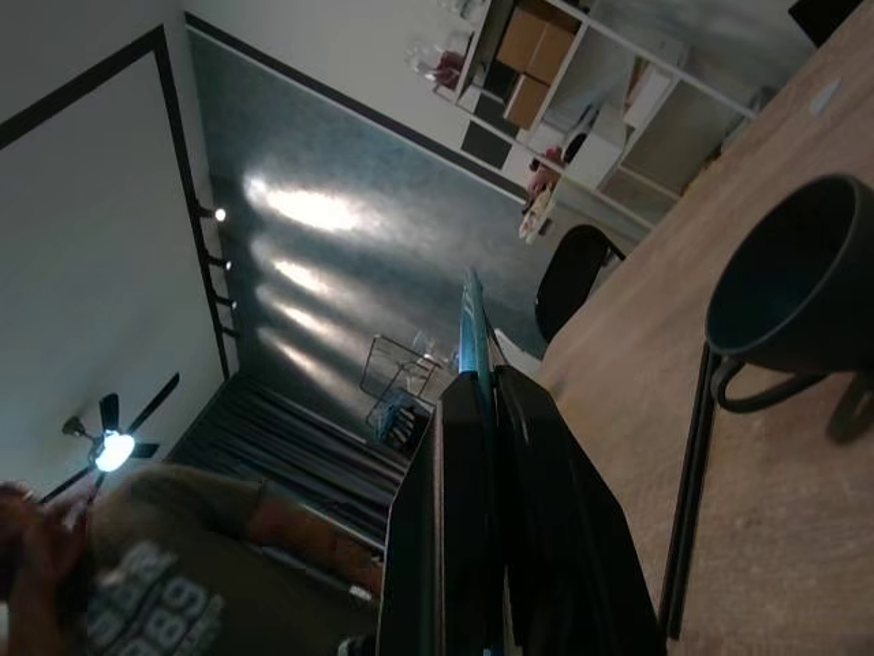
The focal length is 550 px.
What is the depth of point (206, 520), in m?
0.888
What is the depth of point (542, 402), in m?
0.085
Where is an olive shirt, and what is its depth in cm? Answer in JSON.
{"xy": [183, 588], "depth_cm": 80.2}
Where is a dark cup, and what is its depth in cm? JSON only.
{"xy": [806, 308], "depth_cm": 21.8}
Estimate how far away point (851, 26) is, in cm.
47.5
